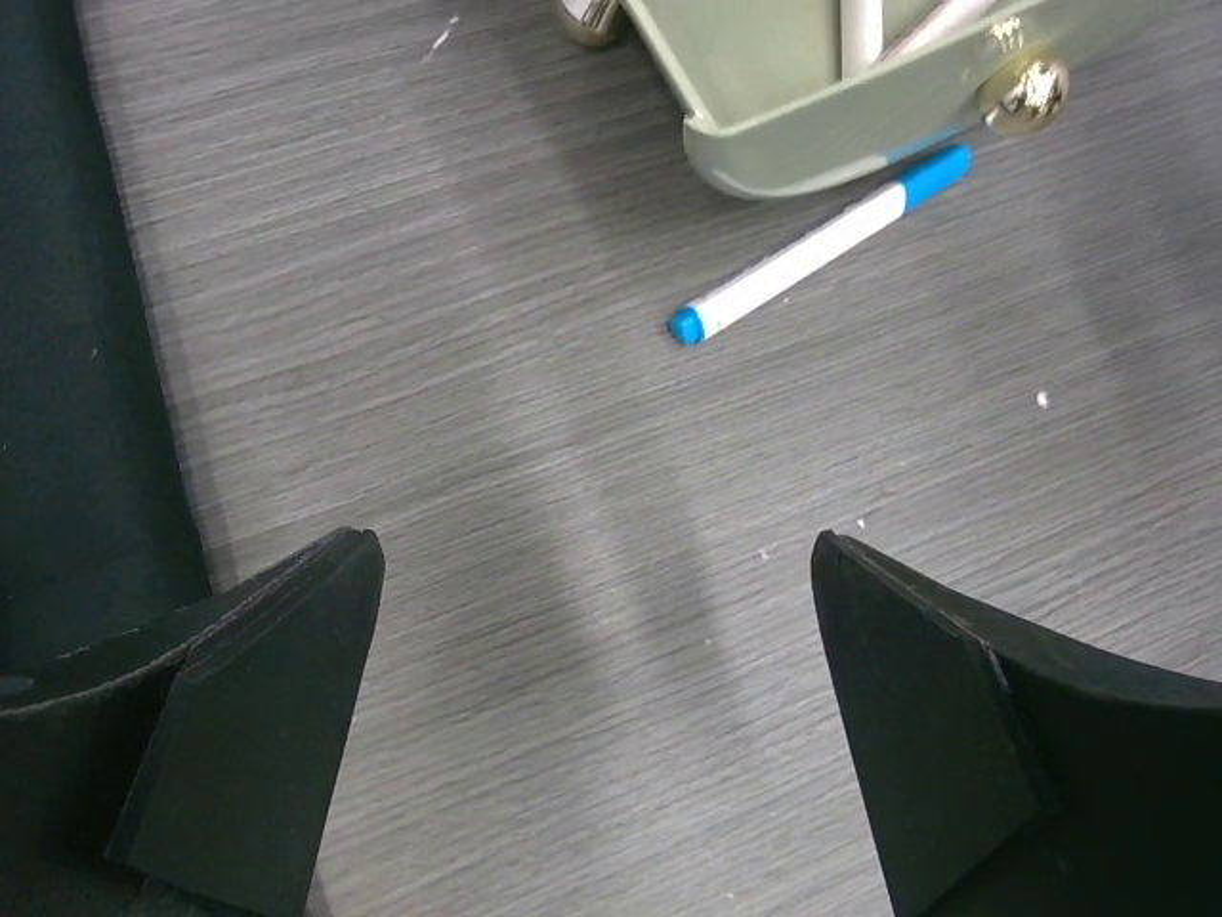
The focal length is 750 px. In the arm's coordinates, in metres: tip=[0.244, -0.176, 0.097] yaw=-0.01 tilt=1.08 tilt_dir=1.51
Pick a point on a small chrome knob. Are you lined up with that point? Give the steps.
Small chrome knob: pixel (1024, 96)
Where the gripper would land if it went straight down: (570, 575)
Gap right in the picture ≈ 0.116 m
Gap up in the picture ≈ 0.124 m
Picture right, in the arm's axes = (cos(yaw), sin(yaw)) = (cos(-0.01), sin(-0.01)) = (1.000, -0.010)
Picture up, in the arm's axes = (-sin(yaw), cos(yaw)) = (0.010, 1.000)
Move = gap right × picture right + gap up × picture up = 0.116 × (1.000, -0.010) + 0.124 × (0.010, 1.000) = (0.117, 0.123) m
Target = tip + move = (0.244, -0.176) + (0.117, 0.123) = (0.361, -0.053) m
Length of the move = √(0.117² + 0.123²) = 0.170 m
Lined up (within 0.02 m)? 0.170 ≥ 0.02, so no
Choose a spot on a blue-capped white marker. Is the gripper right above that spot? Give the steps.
Blue-capped white marker: pixel (711, 314)
Where the gripper would land if it went straight down: (570, 575)
Gap right in the picture ≈ 0.042 m
Gap up in the picture ≈ 0.081 m
Picture right, in the arm's axes = (cos(yaw), sin(yaw)) = (cos(-0.01), sin(-0.01)) = (1.000, -0.010)
Picture up, in the arm's axes = (-sin(yaw), cos(yaw)) = (0.010, 1.000)
Move = gap right × picture right + gap up × picture up = 0.042 × (1.000, -0.010) + 0.081 × (0.010, 1.000) = (0.043, 0.081) m
Target = tip + move = (0.244, -0.176) + (0.043, 0.081) = (0.287, -0.095) m
Length of the move = √(0.043² + 0.081²) = 0.092 m
Lined up (within 0.02 m)? 0.092 ≥ 0.02, so no
